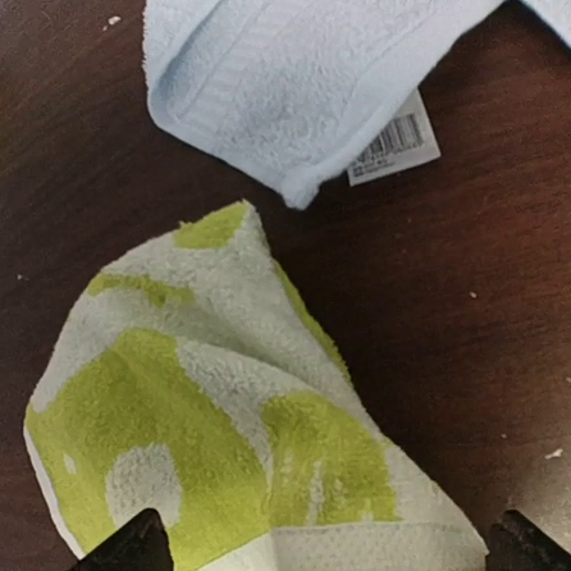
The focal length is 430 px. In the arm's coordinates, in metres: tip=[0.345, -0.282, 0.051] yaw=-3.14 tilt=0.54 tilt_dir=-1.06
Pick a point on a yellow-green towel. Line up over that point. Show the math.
Yellow-green towel: pixel (192, 398)
Spot straight below the gripper: (329, 539)
Offset right in the picture ~ -0.041 m
Offset up in the picture ~ 0.031 m
Picture right, in the arm's axes = (cos(yaw), sin(yaw)) = (cos(-3.14), sin(-3.14)) = (-1.000, -0.002)
Picture up, in the arm's axes = (-sin(yaw), cos(yaw)) = (0.002, -1.000)
Move = offset right * picture right + offset up * picture up = -0.041 * (-1.000, -0.002) + 0.031 * (0.002, -1.000) = (0.041, -0.031) m
New position = tip + move = (0.345, -0.282) + (0.041, -0.031) = (0.386, -0.313) m
Length of the move = sqrt(0.041**2 + (-0.031)**2) = 0.051 m
Already lined up (within 0.02 m)? 0.051 >= 0.02, so no
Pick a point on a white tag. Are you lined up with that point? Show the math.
White tag: pixel (406, 144)
Spot straight below the gripper: (329, 539)
Offset right in the picture ~ 0.015 m
Offset up in the picture ~ 0.110 m
Picture right, in the arm's axes = (cos(yaw), sin(yaw)) = (cos(-3.14), sin(-3.14)) = (-1.000, -0.002)
Picture up, in the arm's axes = (-sin(yaw), cos(yaw)) = (0.002, -1.000)
Move = offset right * picture right + offset up * picture up = 0.015 * (-1.000, -0.002) + 0.110 * (0.002, -1.000) = (-0.015, -0.110) m
New position = tip + move = (0.345, -0.282) + (-0.015, -0.110) = (0.330, -0.392) m
Length of the move = sqrt((-0.015)**2 + (-0.110)**2) = 0.111 m
Lined up (within 0.02 m)? 0.111 >= 0.02, so no
